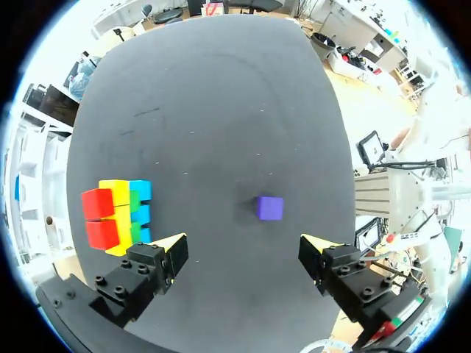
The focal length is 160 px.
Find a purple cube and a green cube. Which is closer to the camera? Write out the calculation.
Purple cube: pixel (270, 206), depth ≈ 19.8 cm
Green cube: pixel (135, 202), depth ≈ 17.5 cm
Compare the depths: 17.5 < 19.8
Closer: green cube
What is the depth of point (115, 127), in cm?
22.4
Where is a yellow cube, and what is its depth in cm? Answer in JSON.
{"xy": [120, 187], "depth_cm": 14.3}
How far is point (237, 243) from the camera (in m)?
0.221
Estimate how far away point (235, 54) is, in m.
0.250
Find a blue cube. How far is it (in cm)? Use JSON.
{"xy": [143, 187], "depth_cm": 20.0}
